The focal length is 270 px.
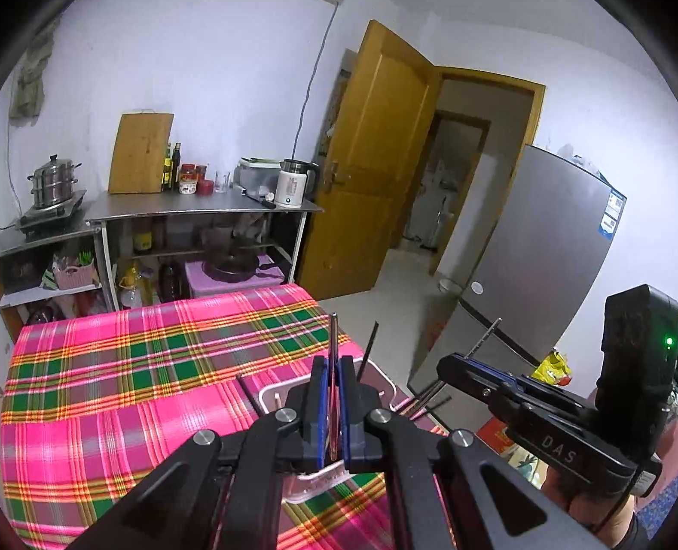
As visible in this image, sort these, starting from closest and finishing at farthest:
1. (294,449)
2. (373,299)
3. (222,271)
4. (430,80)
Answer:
(294,449)
(222,271)
(430,80)
(373,299)

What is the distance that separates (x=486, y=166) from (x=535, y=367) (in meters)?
2.319

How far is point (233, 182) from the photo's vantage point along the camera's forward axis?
1.443 meters

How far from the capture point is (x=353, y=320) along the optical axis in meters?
1.842

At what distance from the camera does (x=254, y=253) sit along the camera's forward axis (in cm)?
144.2

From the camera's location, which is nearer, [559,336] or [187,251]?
[559,336]

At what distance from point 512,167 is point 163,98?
2940 millimetres

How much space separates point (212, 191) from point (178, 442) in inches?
52.47

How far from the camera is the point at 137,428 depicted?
23.9cm

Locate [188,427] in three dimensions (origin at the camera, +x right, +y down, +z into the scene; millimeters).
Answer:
(-210, 209, 278)

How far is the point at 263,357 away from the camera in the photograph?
447 mm

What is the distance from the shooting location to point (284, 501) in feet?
0.760

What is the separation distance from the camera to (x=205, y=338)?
1.457 feet

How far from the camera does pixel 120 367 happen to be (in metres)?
0.310

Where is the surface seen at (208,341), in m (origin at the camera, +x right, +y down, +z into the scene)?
(-0.244, 0.121, 0.440)

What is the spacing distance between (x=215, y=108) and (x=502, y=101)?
2767 mm

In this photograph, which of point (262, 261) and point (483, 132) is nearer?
point (262, 261)

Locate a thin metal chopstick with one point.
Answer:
(334, 339)
